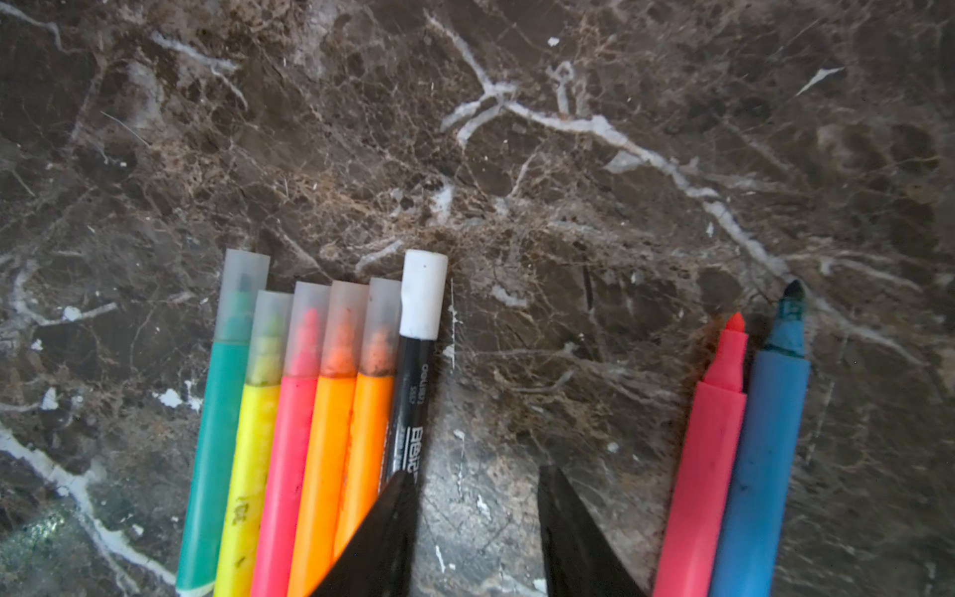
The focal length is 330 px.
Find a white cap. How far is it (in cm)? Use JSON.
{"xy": [424, 295], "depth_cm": 12.7}
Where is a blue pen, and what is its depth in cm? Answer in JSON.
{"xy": [764, 455], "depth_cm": 11.6}
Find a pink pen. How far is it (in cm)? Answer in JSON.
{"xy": [708, 464], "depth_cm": 11.6}
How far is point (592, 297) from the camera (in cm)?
13.4
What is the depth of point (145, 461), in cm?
15.2
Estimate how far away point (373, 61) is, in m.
0.146
